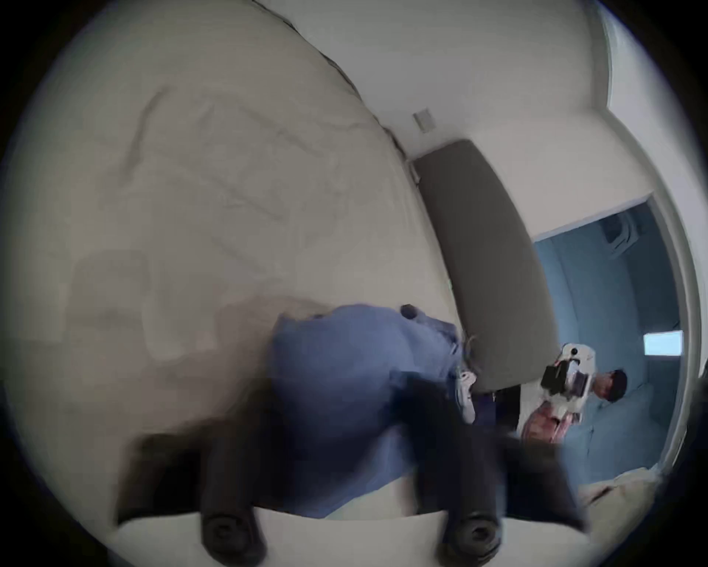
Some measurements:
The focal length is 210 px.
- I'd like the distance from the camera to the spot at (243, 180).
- 12.2 cm
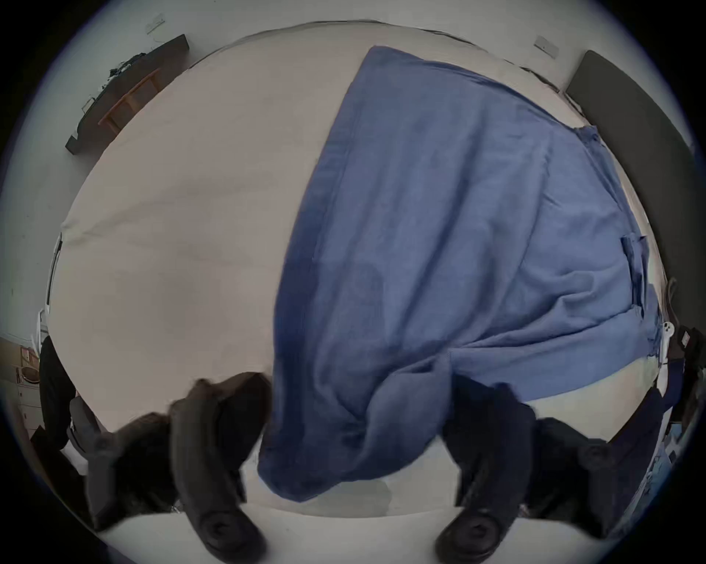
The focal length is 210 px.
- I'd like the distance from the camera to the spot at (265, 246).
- 11.5 cm
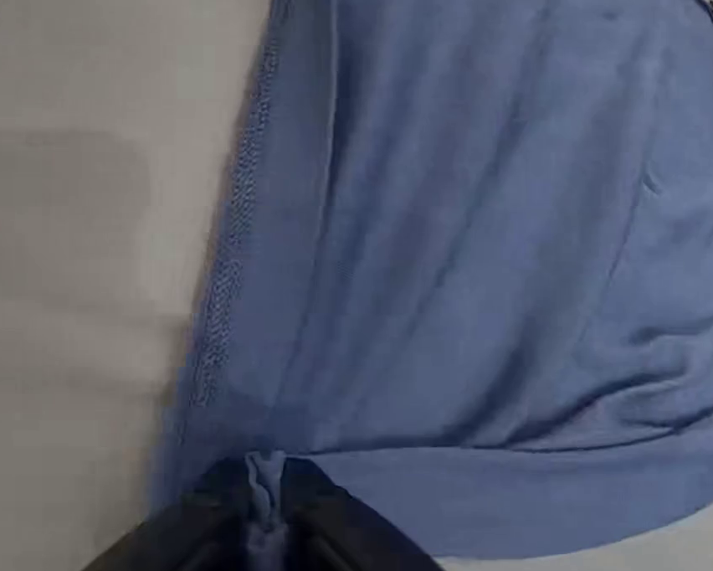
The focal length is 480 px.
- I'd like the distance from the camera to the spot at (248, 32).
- 10.9 cm
